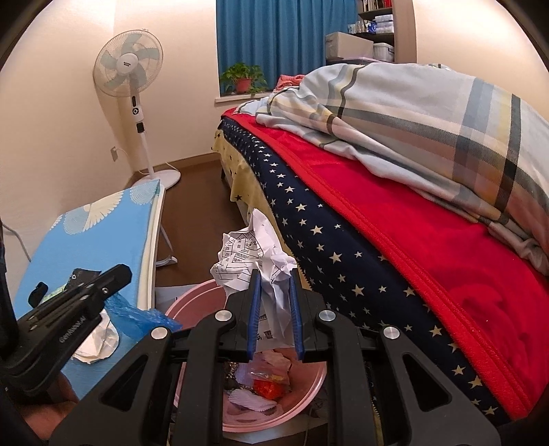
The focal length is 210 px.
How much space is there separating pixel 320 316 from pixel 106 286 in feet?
0.517

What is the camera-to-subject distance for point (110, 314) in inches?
5.04

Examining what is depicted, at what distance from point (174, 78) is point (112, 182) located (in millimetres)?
827

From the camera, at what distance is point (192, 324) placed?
1.045ft

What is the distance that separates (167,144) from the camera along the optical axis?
1364 mm

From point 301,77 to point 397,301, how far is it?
1840mm

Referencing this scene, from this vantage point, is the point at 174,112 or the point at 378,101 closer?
the point at 378,101

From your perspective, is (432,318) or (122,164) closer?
(432,318)

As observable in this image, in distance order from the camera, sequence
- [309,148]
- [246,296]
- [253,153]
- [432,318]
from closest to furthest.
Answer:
1. [246,296]
2. [432,318]
3. [309,148]
4. [253,153]

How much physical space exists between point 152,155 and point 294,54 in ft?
5.757

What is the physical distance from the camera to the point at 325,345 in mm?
62

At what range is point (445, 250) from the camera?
0.141 m

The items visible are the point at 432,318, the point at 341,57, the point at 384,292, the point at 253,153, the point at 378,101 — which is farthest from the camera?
the point at 341,57

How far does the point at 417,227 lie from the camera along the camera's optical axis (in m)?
0.171

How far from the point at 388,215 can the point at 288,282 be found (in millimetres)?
140

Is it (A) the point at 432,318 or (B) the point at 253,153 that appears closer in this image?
(A) the point at 432,318

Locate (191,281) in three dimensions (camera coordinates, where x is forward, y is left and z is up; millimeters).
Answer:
(721, 308, -210)

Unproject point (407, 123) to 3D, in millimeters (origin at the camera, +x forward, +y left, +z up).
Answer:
(208, -170, 130)

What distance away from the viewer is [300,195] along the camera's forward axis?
267 mm

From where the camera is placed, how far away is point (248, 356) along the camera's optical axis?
0.199ft

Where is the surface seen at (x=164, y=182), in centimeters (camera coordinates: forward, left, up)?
(125.3, 73.5, 28.6)

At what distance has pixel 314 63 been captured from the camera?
1.834m

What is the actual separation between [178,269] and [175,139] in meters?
1.079
